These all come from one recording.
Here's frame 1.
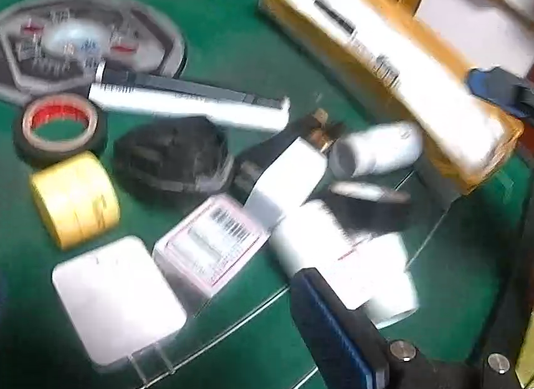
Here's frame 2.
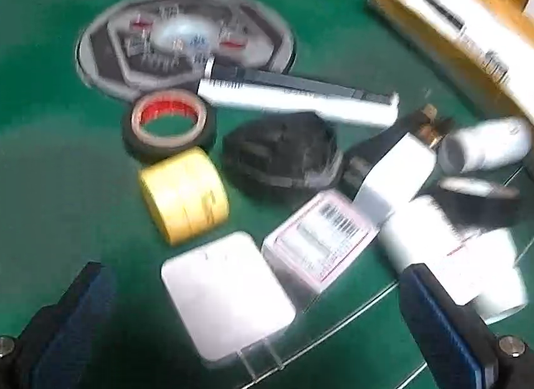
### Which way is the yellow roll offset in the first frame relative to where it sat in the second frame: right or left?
Left.

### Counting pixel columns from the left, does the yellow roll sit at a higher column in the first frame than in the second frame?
No.

